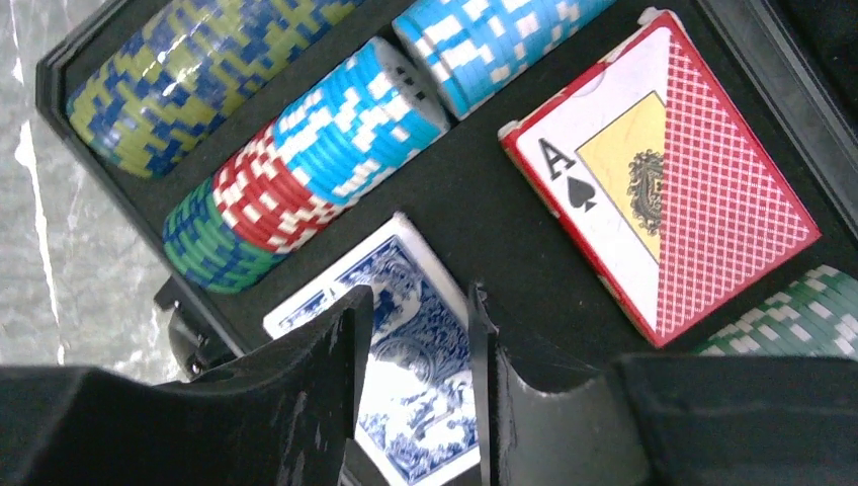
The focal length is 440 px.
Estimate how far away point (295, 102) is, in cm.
14.5
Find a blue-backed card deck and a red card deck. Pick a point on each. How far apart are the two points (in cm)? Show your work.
Blue-backed card deck: pixel (415, 434), depth ≈ 16.1 cm
Red card deck: pixel (645, 162), depth ≈ 14.1 cm
Difference in the image plane ≈ 12.2 cm
Depth difference = 16.1 - 14.1 = 2.0 cm
Total distance = sqrt(difference in the image plane^2 + depth difference^2) = sqrt(12.2^2 + 2.0^2) = 12.4 cm
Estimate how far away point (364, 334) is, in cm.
14.7
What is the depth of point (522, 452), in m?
0.072
